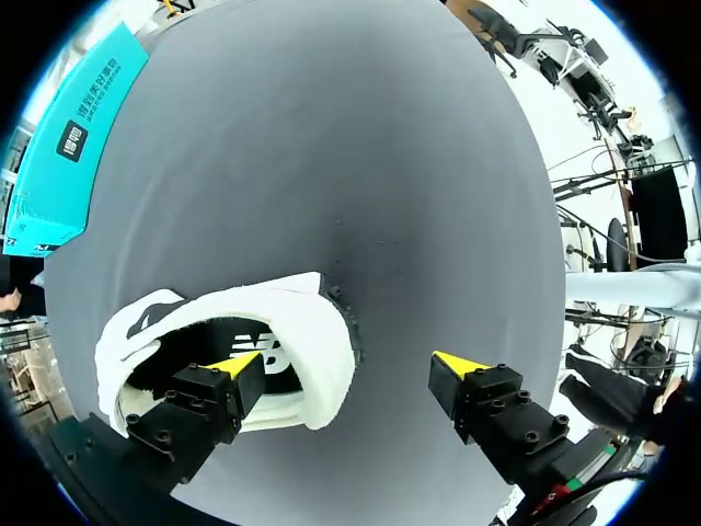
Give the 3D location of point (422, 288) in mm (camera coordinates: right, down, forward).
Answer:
(65, 18, 198)

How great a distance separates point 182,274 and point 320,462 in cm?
24.2

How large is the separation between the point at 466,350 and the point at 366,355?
103 millimetres

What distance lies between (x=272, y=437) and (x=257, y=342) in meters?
0.128

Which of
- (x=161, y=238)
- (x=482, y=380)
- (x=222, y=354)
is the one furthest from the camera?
(x=161, y=238)

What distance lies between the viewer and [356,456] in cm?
18.8

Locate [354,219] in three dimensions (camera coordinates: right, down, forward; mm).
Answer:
(5, -42, 195)

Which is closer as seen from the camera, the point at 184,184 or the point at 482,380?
the point at 482,380

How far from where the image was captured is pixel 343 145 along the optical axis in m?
0.197

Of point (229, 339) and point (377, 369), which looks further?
point (377, 369)

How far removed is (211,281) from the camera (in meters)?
0.183

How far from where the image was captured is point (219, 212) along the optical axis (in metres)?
0.185

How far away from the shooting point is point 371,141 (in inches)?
7.86

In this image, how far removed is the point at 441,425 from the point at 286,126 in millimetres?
354

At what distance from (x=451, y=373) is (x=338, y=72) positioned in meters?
0.303

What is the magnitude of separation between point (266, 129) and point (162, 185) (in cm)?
13.0

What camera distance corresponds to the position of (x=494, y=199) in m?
0.209

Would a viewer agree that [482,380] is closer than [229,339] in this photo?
Yes

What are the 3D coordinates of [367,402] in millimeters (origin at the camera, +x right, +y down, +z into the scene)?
(18, 126, 191)

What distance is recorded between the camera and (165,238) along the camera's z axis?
0.587 feet

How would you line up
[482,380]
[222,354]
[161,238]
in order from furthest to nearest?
[161,238], [222,354], [482,380]

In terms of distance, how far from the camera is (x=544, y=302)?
21.3 cm

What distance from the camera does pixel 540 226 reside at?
215 millimetres
